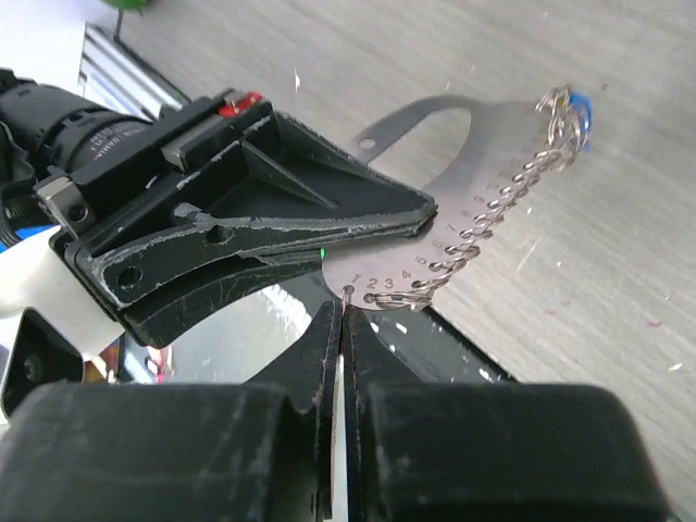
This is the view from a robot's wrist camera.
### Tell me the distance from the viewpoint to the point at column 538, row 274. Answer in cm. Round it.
36

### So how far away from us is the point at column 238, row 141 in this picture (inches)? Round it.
7

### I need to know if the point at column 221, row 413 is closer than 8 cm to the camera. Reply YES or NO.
YES

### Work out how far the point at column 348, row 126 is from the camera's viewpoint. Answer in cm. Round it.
42

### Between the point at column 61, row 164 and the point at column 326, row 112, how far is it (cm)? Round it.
30

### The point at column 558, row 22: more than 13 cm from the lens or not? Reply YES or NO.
YES

